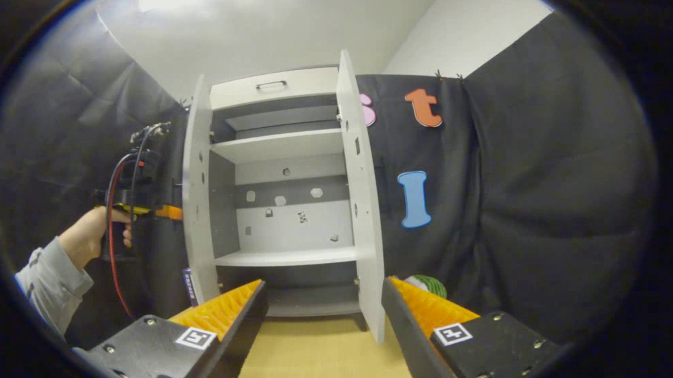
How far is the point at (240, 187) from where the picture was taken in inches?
Approximately 34.7 inches.

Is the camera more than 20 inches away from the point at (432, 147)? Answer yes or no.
Yes.

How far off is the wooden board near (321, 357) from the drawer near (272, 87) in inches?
Approximately 41.7 inches.

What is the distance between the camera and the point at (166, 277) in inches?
Approximately 29.3 inches.

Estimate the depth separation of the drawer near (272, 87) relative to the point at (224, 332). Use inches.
Approximately 23.7 inches.

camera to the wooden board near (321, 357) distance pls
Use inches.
Approximately 19.5 inches.

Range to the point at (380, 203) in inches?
Approximately 41.2 inches.

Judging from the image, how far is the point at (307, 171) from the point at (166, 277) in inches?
Approximately 37.1 inches.

